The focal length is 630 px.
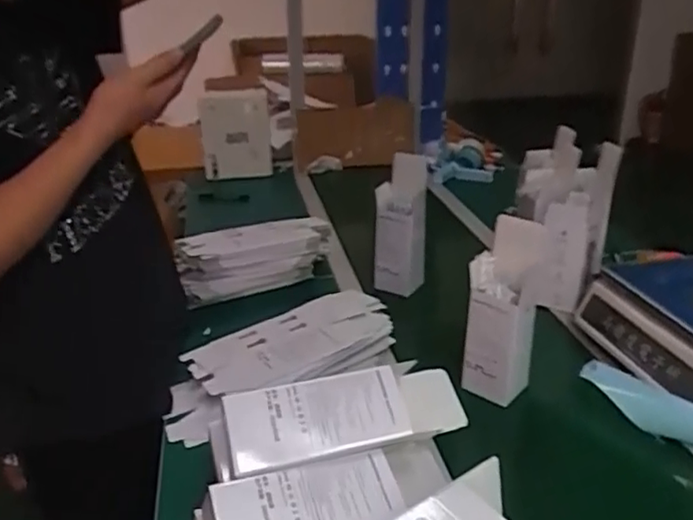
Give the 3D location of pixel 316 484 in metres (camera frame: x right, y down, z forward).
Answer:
(-0.027, 0.198, 0.558)

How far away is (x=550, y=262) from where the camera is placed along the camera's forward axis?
1047 millimetres

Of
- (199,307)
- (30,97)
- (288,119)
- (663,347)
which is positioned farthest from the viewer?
(288,119)

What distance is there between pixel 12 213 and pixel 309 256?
48.2 centimetres

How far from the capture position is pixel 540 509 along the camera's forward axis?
0.93 m

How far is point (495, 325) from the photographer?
2.668 feet

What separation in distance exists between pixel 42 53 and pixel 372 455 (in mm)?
611

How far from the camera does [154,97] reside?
68.2 cm

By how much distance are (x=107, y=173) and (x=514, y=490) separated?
72.9 centimetres

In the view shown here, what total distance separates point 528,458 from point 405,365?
40.7 cm

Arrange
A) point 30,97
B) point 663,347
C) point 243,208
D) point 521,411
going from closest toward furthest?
point 30,97
point 663,347
point 521,411
point 243,208

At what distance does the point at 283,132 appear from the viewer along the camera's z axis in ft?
5.70

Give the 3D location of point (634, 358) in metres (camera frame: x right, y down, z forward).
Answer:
(0.400, 0.137, 0.876)

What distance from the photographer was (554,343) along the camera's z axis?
102.5cm

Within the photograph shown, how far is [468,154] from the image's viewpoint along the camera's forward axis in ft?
5.63

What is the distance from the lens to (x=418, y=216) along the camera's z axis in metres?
1.12

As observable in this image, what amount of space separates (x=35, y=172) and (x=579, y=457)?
2.799ft

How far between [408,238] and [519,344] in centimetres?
35.7

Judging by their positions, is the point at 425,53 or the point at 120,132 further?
the point at 425,53

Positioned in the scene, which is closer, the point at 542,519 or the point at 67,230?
the point at 67,230

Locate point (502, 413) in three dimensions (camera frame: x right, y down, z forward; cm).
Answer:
(24.2, 23.7, 97.5)

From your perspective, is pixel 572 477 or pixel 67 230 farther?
pixel 572 477

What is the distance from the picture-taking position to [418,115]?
5.889ft
